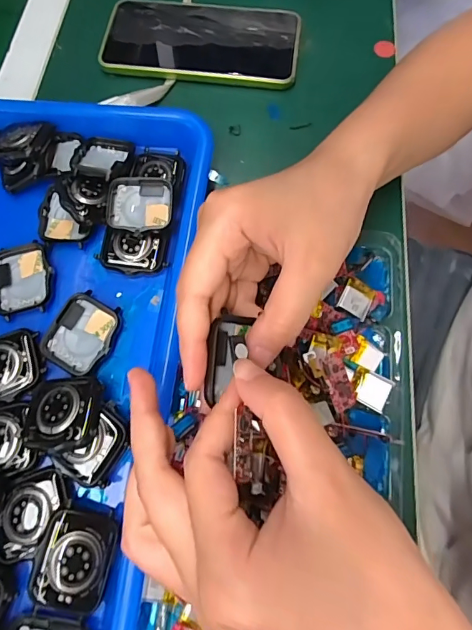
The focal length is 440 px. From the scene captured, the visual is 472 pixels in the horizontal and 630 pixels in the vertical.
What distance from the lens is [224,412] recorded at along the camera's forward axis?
0.195 m

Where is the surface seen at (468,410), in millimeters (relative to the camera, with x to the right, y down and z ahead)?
(173, 61, 383)

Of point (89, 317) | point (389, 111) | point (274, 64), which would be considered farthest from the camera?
point (274, 64)

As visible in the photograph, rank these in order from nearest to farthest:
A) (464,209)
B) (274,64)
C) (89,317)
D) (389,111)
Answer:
(389,111) → (89,317) → (274,64) → (464,209)

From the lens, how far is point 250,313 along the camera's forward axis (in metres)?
0.238

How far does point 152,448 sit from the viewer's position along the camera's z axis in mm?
202

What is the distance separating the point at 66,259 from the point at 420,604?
237 millimetres

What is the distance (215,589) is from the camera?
0.164 metres

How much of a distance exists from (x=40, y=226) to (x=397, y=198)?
0.235 meters

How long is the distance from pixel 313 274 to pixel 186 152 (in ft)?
0.462

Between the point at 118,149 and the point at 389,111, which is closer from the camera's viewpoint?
the point at 389,111

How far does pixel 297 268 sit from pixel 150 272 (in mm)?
109

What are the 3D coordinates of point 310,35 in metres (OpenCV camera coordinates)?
(0.061, -0.235, 0.332)

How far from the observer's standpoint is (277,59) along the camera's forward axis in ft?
1.504

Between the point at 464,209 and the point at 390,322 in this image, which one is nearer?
the point at 390,322

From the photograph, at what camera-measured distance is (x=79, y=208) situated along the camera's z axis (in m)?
0.266

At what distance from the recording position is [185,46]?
0.457 metres

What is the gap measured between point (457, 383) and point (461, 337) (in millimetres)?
43

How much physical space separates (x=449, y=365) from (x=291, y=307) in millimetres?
279

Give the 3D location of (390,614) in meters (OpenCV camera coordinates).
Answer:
(0.047, 0.090, 0.175)

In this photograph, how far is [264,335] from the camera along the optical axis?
0.689 feet

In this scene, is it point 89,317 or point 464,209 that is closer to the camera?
point 89,317

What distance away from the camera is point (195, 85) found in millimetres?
322
